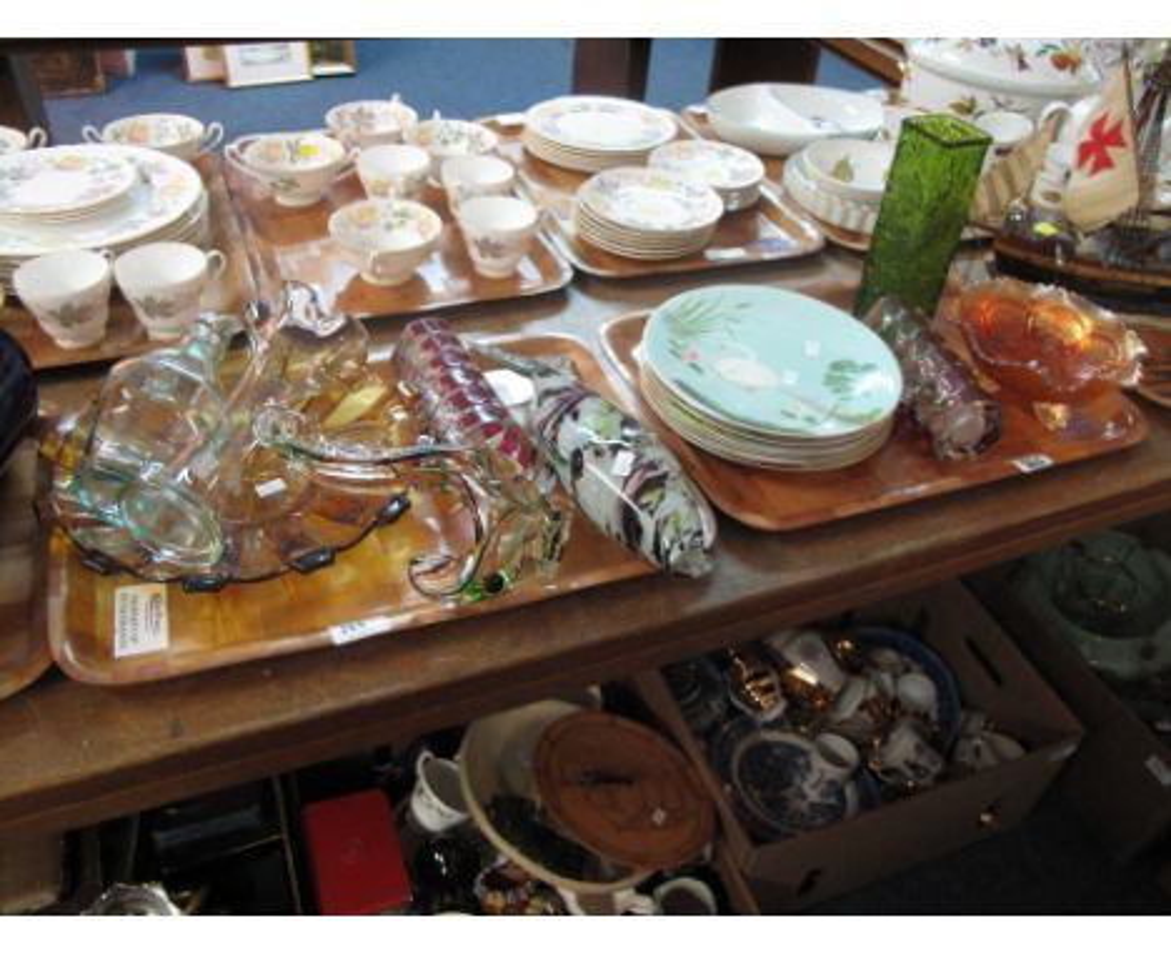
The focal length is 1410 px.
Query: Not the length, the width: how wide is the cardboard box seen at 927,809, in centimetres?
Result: ~43.1 centimetres.
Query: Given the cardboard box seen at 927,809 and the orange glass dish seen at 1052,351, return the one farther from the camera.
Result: The cardboard box.
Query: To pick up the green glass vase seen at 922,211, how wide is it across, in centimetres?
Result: ~8.3 centimetres.
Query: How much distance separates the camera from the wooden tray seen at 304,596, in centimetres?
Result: ~111.7 centimetres.
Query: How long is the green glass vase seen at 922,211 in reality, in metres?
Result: ~0.212 metres.
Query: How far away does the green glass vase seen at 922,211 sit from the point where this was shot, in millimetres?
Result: ~1386 millimetres.
